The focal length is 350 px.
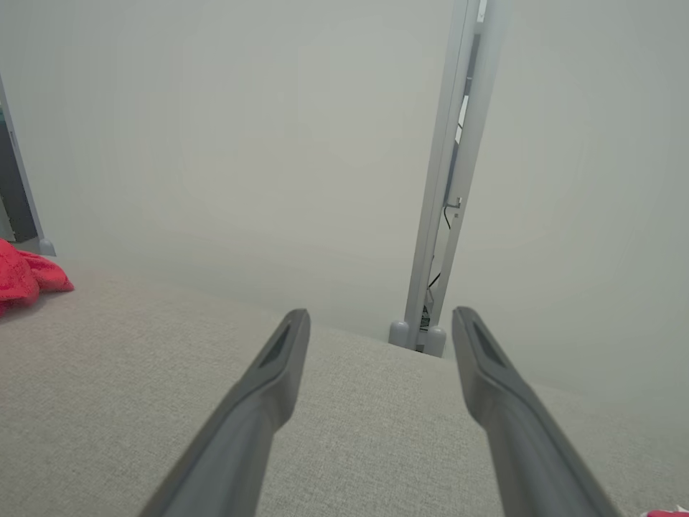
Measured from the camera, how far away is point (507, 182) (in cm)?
57.2

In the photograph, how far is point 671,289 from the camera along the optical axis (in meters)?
0.521

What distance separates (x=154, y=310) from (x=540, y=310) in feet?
2.022

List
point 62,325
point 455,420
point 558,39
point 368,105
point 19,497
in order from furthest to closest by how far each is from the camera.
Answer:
point 368,105 → point 558,39 → point 62,325 → point 455,420 → point 19,497

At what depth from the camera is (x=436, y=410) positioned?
320 mm

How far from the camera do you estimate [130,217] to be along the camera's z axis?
86.7 cm

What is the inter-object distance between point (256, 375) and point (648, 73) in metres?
0.641

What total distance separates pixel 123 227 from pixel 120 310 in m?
0.524

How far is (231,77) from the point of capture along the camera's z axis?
667 millimetres

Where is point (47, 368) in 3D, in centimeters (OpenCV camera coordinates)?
(-27.2, 10.1, 33.4)

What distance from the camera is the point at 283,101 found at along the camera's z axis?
2.128ft

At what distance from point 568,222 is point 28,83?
113.4 centimetres

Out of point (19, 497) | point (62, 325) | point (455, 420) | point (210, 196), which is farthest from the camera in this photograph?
point (210, 196)

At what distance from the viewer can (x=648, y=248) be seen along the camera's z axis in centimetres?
51.8

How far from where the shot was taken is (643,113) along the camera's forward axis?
472mm

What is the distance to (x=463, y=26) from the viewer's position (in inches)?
20.68

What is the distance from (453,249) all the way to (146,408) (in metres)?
0.524

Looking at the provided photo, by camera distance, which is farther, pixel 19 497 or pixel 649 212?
pixel 649 212

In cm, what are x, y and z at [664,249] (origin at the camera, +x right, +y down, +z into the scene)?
(50.4, -1.6, 51.0)

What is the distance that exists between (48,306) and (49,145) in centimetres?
62.8

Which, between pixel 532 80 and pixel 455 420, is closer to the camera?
pixel 455 420

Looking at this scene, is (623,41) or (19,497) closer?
(19,497)

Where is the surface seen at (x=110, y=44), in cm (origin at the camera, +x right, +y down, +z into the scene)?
(-44.2, -40.3, 72.3)
